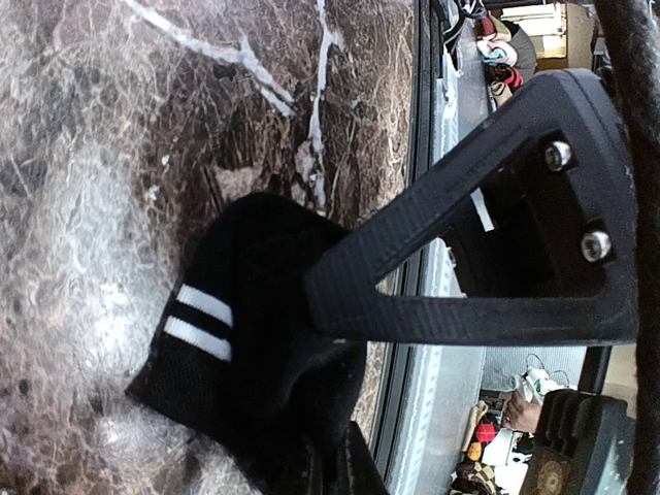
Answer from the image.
How far does the point at (x=178, y=312) lie from the point of view of this shot in inches? 3.1 inches.
Verify: the point at (x=505, y=307) has smaller depth from the camera than the point at (x=395, y=89). Yes or no? Yes.
Looking from the camera, how much further away is the point at (x=441, y=244) than the point at (x=110, y=248) in inches? 8.0 inches.
